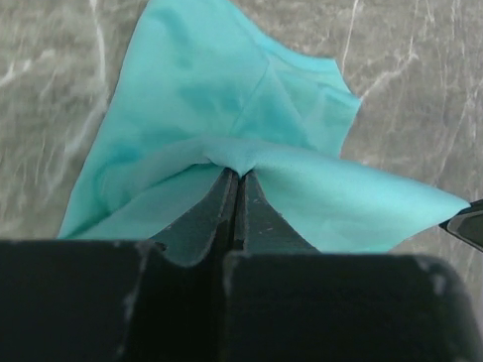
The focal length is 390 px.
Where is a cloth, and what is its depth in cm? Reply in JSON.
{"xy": [212, 97], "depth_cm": 30.9}
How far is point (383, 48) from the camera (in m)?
0.452
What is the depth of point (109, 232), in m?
0.249
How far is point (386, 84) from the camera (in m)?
0.460
